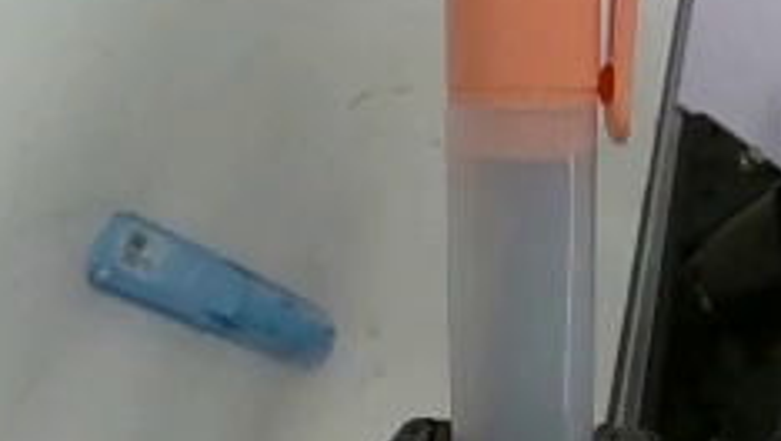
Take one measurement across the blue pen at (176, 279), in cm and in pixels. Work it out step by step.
Real size ≈ 8.4 cm
Opposite edges: (95, 241), (327, 351)
Size in pixels = √((327 - 95)² + (351 - 241)²) = 257 px
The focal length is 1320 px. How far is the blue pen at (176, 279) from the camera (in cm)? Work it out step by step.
Depth = focal length × real size / size in pixels = 1320 × 8.4 / 257 = 43.1 cm
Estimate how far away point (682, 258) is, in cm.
59.4
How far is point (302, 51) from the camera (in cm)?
51.5
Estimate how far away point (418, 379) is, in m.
0.481
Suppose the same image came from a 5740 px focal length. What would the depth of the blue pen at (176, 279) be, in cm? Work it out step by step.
Depth = focal length × real size / size in pixels = 5740 × 8.4 / 257 = 187.6 cm
